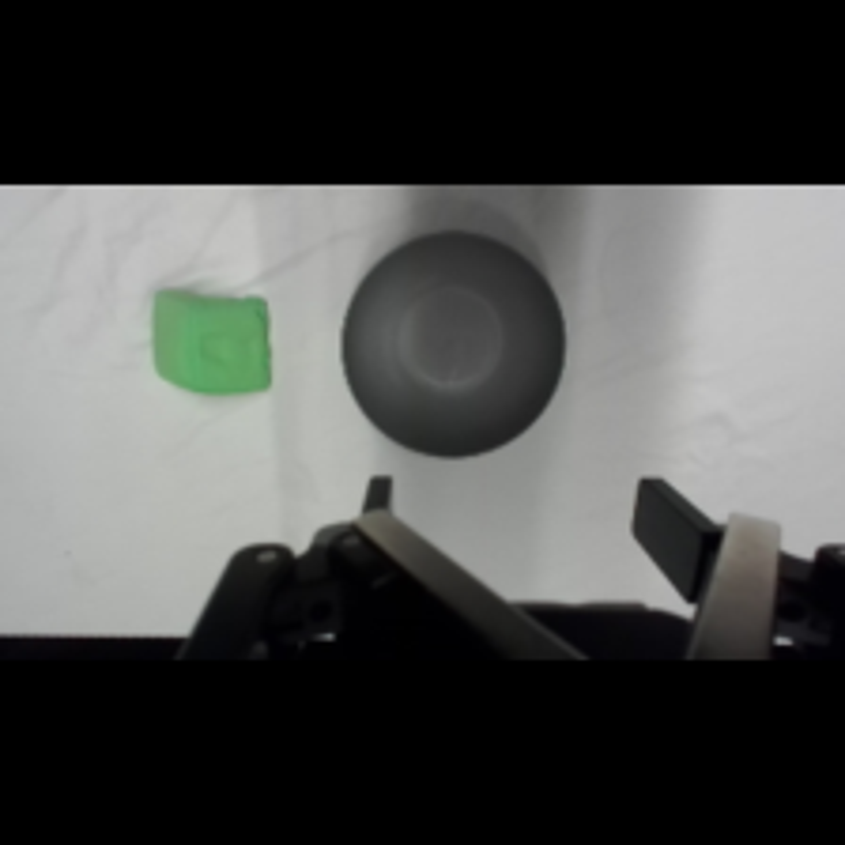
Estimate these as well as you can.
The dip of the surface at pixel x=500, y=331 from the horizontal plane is 19 degrees.
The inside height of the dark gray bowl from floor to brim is 2.0 inches.
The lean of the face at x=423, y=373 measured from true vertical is 88 degrees.
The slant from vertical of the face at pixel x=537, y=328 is 31 degrees.
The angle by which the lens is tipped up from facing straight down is 15 degrees.
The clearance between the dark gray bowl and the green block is 3.1 inches.
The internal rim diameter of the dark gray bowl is 6.6 inches.
